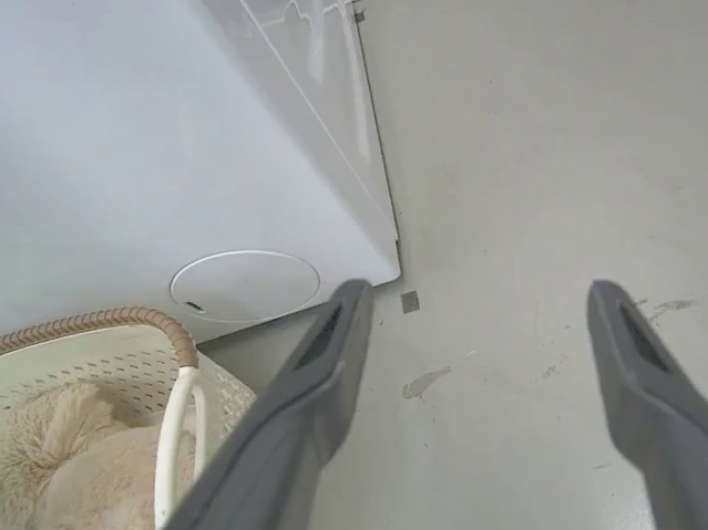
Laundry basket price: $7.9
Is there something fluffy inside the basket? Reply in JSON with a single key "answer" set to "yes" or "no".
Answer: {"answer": "yes"}
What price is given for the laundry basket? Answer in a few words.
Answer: $7.9
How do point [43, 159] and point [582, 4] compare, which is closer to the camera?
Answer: point [43, 159]
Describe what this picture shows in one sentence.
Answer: A gripper with two gray fingers is held above a scuffed gray floor, next to a white appliance and a cream basket holding something fluffy and beige.
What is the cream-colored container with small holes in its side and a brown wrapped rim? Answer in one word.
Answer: Basket
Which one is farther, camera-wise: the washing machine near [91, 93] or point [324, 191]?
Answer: point [324, 191]
